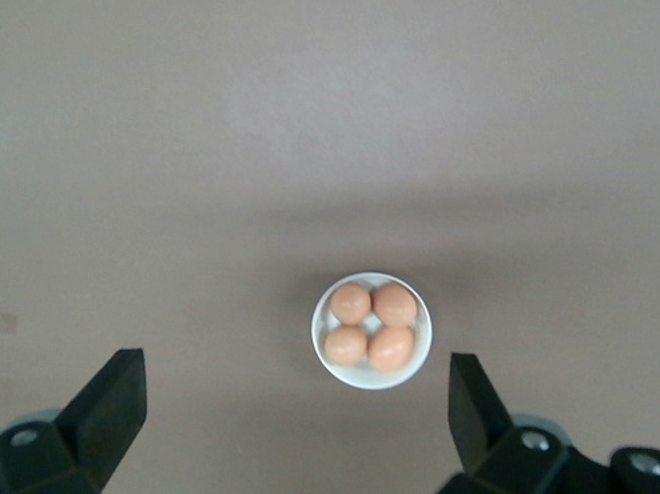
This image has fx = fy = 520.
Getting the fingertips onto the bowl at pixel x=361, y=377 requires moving 4cm to the right, 19cm down and 35cm forward.
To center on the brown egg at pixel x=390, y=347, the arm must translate right.
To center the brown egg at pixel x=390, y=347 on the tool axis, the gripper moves 7cm to the right and 15cm down.
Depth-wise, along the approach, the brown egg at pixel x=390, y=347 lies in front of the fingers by 34cm.
